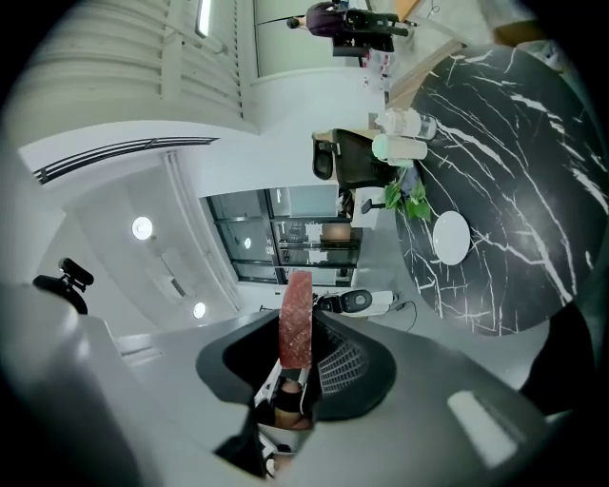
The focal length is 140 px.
[INFO] estimated depth of pixel 364,198: 8.0 feet
[INFO] estimated depth of pixel 346,277: 15.4 feet
[INFO] estimated depth of pixel 291,317: 0.3 feet
[INFO] estimated depth of pixel 378,180: 3.0 feet
